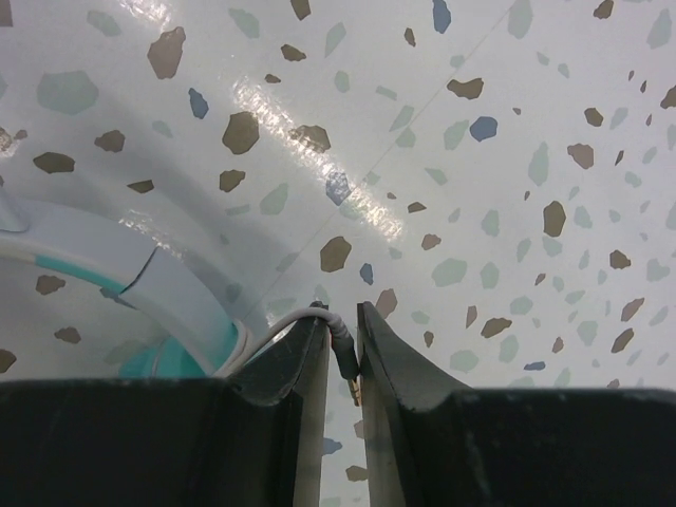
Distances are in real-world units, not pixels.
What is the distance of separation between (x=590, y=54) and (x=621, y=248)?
0.387 ft

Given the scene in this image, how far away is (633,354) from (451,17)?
253 mm

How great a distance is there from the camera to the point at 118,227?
12.5 centimetres

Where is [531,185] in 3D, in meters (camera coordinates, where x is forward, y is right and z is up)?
(0.227, 0.102, 0.041)

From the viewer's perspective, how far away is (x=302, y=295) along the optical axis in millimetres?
208

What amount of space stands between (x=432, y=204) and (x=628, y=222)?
136 mm

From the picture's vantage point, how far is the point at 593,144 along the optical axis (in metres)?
0.231

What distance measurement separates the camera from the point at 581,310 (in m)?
0.262

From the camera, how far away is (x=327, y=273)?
0.208m

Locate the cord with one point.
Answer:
[338, 333]

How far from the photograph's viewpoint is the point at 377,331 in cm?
11.2

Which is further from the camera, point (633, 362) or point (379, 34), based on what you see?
point (633, 362)

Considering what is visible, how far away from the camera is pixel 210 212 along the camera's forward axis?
185mm

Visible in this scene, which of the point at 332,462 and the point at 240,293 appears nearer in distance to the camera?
the point at 240,293

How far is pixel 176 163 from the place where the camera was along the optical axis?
176mm

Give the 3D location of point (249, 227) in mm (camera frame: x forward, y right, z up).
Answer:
(192, -44, 15)

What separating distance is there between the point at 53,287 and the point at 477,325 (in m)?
0.215

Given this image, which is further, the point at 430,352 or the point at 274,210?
the point at 430,352
